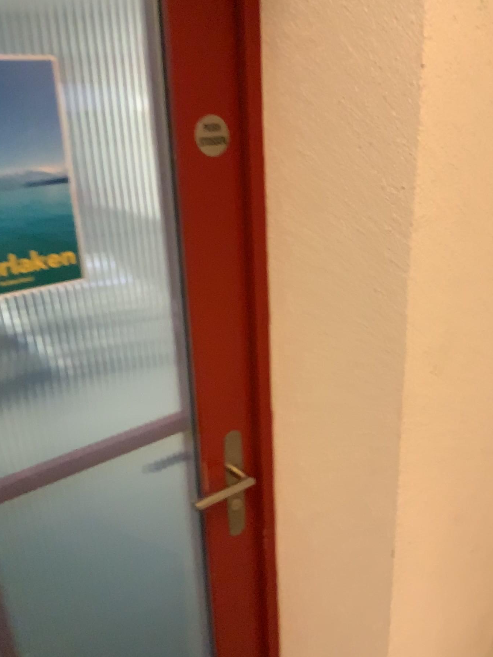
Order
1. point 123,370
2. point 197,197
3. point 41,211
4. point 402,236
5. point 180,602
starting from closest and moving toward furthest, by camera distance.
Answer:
point 402,236 < point 41,211 < point 197,197 < point 180,602 < point 123,370

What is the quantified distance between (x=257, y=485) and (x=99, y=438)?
1.33 m

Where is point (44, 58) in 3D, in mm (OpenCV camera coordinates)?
(-261, -349, 761)

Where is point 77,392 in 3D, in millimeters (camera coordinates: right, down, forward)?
(-665, 250, 2320)

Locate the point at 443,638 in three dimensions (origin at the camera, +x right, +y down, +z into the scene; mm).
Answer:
(373, 586, 1118)

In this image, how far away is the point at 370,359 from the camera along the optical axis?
85 cm

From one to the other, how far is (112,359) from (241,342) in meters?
1.29

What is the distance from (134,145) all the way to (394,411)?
145cm

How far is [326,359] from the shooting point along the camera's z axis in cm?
93

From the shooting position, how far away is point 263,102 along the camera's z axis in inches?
34.9

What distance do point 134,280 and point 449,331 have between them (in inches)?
55.4

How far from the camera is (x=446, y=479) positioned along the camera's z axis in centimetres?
97

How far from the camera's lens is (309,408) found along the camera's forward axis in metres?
1.00

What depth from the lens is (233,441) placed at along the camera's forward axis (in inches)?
43.7

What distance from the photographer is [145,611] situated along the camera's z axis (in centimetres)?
112

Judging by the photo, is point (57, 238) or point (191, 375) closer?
point (57, 238)

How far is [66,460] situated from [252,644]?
64 centimetres

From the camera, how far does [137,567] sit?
1.12m

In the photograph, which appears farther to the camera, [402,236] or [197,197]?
[197,197]

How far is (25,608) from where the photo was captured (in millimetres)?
1048

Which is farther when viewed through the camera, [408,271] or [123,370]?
[123,370]

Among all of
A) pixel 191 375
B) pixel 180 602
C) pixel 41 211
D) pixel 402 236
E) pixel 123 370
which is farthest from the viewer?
pixel 123 370

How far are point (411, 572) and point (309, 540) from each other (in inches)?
7.8
